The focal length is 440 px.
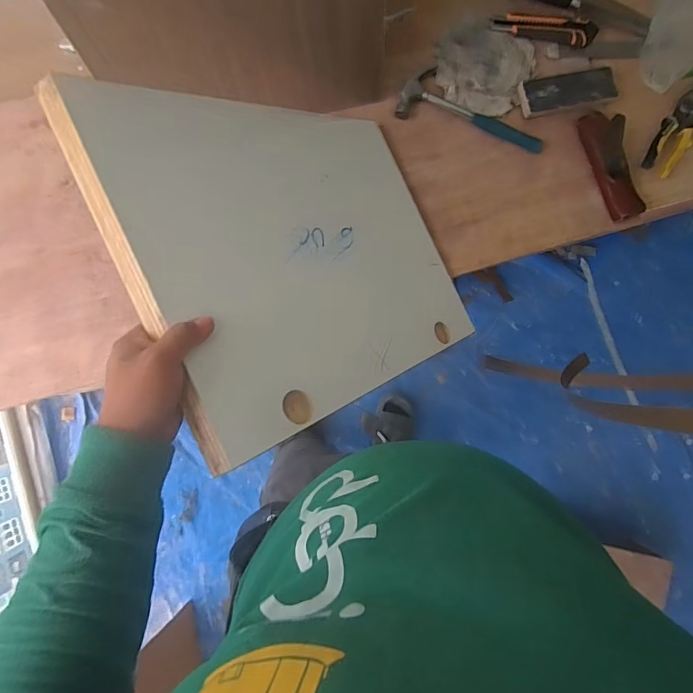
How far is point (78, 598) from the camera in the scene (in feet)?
1.09

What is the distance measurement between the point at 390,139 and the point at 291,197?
0.26 metres

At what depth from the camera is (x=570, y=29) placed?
73.0 cm

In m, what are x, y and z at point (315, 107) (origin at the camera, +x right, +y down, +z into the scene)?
(-0.045, -0.386, 0.706)

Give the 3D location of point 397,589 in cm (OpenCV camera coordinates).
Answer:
(2.8, 12.8, 22.9)

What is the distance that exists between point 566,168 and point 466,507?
698 millimetres

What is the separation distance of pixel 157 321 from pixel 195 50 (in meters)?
0.42

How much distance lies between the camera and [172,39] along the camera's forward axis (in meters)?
0.58

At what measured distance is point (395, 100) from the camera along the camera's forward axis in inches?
28.65

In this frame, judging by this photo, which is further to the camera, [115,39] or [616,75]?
[616,75]

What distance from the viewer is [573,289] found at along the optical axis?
53.72 inches

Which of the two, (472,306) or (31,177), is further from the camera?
(472,306)

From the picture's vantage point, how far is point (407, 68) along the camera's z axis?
747 mm

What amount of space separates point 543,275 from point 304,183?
1034mm

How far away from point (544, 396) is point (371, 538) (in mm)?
1238

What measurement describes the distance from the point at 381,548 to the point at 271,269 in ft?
1.36

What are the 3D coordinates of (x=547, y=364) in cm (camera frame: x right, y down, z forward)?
(66.8, 5.6, 137.2)

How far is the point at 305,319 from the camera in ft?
1.91

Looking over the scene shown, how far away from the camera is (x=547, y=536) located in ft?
0.83

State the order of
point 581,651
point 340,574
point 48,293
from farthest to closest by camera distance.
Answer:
point 48,293 → point 340,574 → point 581,651

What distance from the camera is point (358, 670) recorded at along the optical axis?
0.18 metres

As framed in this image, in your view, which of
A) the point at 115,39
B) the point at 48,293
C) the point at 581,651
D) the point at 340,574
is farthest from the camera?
the point at 48,293
